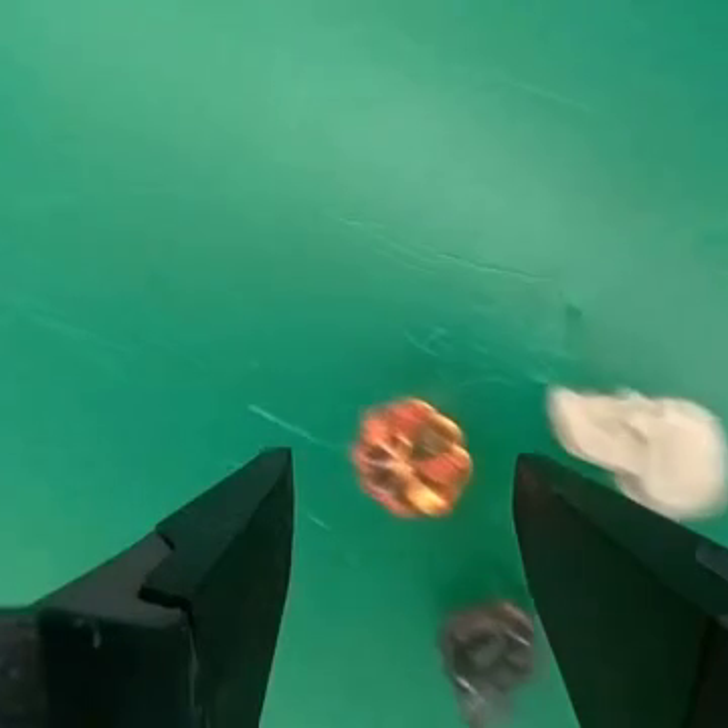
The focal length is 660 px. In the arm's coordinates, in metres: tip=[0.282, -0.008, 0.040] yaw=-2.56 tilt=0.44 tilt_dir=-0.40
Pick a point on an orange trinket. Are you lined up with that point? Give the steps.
Orange trinket: pixel (409, 458)
Where the gripper would land: (435, 453)
Gap right in the image: about -0.006 m
Gap up in the image: about -0.001 m
Image right, in the arm's axes = (cos(yaw), sin(yaw)) = (cos(-2.56), sin(-2.56)) = (-0.836, -0.549)
Image up, in the arm's axes = (-sin(yaw), cos(yaw)) = (0.549, -0.836)
Move = gap right * image right + gap up * image up = -0.006 * (-0.836, -0.549) + (-0.001) * (0.549, -0.836) = (0.004, 0.004) m
Target = tip + move = (0.282, -0.008) + (0.004, 0.004) = (0.286, -0.004) m
Length of the move = sqrt(0.004^2 + 0.004^2) = 0.006 m
Lined up (within 0.02 m)? 0.006 < 0.02, so yes
